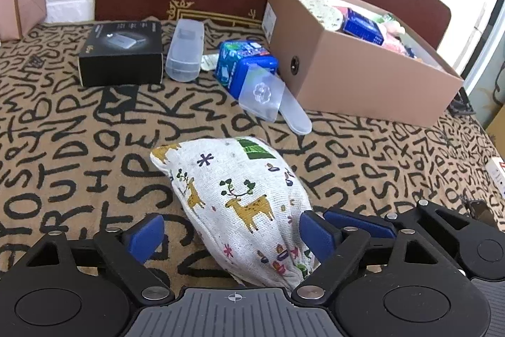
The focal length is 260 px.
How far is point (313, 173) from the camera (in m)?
0.259
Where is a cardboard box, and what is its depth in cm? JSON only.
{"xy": [341, 73], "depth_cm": 29.2}
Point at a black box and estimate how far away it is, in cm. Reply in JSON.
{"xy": [121, 52], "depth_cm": 26.4}
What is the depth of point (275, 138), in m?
0.281
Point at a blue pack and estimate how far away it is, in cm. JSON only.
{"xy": [236, 55], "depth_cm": 28.6}
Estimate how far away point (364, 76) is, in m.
0.297
